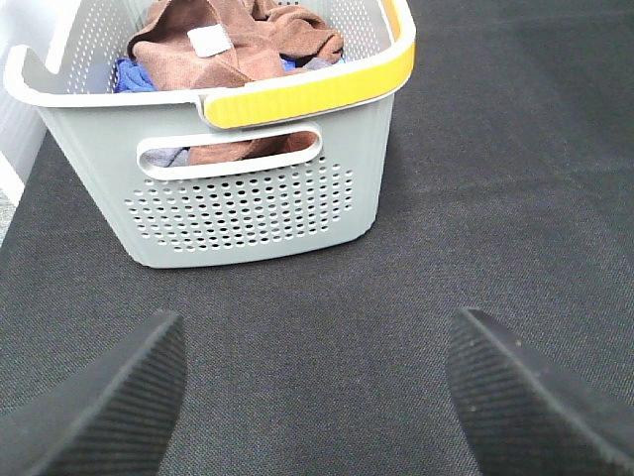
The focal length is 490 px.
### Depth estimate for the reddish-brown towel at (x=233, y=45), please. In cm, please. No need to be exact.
50 centimetres

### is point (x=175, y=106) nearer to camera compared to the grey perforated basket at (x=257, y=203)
yes

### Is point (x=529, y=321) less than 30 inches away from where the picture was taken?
yes

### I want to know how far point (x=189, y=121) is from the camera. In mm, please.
298 millimetres

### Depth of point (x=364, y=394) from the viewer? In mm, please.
356 millimetres

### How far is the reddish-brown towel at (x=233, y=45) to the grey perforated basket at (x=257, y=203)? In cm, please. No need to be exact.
22 centimetres

